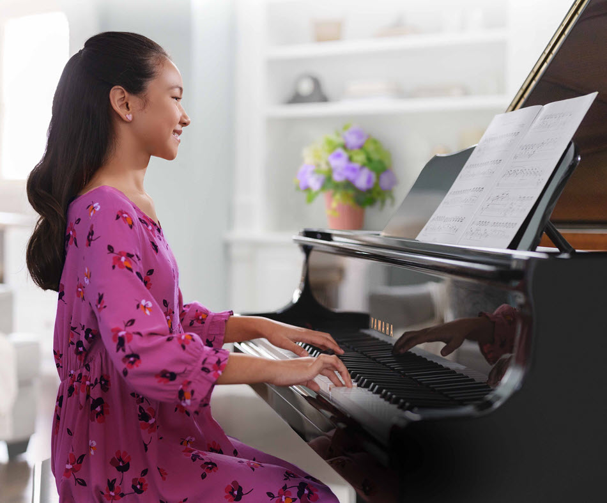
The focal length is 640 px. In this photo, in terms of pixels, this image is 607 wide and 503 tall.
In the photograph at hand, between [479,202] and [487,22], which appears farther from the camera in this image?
[487,22]

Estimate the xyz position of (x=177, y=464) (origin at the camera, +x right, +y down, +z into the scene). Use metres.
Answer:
(-0.24, 0.40, 1.19)

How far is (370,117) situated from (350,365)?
3.27 meters

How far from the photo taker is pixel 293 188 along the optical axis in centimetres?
467

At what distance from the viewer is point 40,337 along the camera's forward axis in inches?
151

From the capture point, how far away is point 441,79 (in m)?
4.25

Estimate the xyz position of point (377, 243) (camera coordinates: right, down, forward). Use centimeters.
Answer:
(18, -2, 159)

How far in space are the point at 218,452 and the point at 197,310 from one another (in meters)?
0.36

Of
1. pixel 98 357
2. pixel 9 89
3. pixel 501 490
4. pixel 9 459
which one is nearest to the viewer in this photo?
pixel 501 490

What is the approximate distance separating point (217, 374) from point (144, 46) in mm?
668

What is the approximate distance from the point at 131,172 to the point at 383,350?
2.26 ft

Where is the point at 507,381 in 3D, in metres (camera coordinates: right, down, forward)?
(0.32, 0.21, 1.01)

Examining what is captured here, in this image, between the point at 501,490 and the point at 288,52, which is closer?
the point at 501,490

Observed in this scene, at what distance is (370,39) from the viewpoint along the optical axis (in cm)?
433

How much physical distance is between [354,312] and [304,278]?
0.25 meters

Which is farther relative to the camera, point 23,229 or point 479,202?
point 23,229

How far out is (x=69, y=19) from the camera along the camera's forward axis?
3707mm

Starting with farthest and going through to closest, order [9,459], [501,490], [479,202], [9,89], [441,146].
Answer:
[441,146]
[9,89]
[9,459]
[479,202]
[501,490]

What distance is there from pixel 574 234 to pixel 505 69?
7.73 feet

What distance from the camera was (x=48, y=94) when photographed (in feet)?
11.9

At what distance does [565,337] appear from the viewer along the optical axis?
1.03 m

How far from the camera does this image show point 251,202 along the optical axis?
444 cm

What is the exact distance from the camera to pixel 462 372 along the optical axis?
4.10 feet
